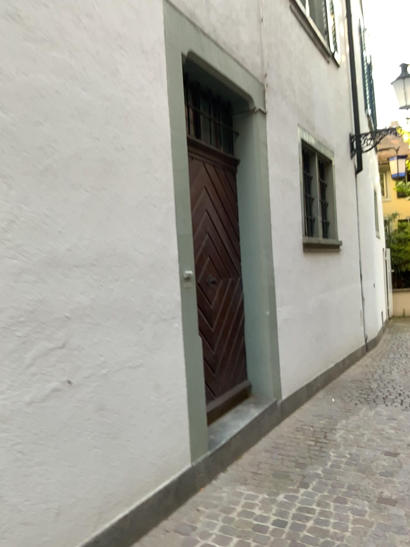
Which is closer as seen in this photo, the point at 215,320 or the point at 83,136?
the point at 83,136

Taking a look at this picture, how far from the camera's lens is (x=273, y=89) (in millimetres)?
4750

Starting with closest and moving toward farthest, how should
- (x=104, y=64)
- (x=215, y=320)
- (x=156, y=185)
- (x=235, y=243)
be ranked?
1. (x=104, y=64)
2. (x=156, y=185)
3. (x=215, y=320)
4. (x=235, y=243)

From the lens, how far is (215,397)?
3.84 m

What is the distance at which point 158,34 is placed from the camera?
2.81 meters

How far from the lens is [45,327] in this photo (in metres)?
1.97

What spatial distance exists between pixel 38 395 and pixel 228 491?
5.02ft

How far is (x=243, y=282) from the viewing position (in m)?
4.39

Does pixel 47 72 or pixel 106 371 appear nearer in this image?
pixel 47 72

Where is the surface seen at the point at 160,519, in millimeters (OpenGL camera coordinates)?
(-242, -1388, -2533)

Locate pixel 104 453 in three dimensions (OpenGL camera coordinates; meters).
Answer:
(-0.49, -0.91, -2.25)

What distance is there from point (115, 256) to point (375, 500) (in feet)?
6.90

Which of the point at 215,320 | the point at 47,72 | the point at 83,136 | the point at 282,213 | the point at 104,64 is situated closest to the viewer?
the point at 47,72

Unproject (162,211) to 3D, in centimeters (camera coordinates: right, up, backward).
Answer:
(-26, 34, -282)

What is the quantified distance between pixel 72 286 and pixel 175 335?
3.07 ft

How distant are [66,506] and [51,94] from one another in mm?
1822

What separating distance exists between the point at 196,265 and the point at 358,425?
2048mm

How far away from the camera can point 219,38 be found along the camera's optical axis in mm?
3641

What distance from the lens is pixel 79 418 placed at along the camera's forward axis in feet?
6.91

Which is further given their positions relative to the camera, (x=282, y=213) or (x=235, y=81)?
(x=282, y=213)

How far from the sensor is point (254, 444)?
3.60m

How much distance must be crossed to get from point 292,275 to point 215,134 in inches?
68.4

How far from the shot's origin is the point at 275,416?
4.18 meters
